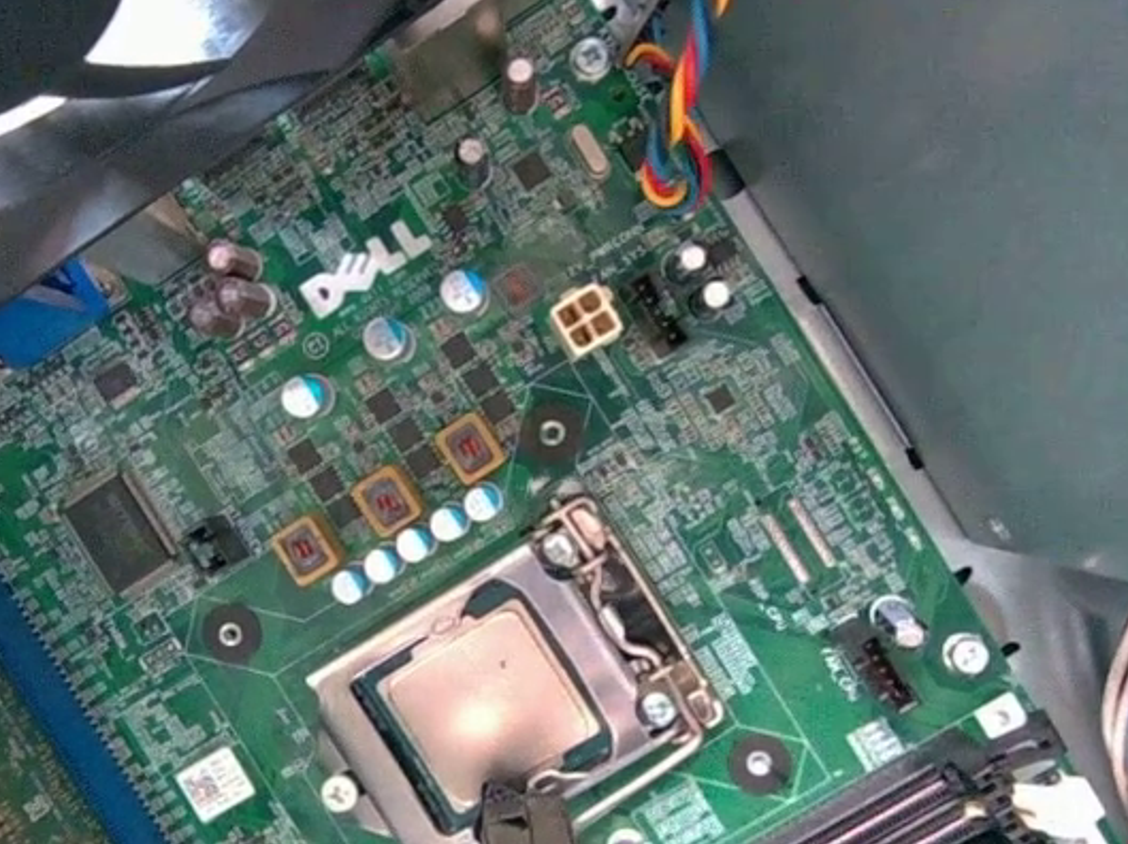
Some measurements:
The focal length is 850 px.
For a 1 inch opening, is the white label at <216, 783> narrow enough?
yes
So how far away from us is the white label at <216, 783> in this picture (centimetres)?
17.1
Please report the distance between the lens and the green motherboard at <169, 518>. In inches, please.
6.7
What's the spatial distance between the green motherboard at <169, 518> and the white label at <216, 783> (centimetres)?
5.5
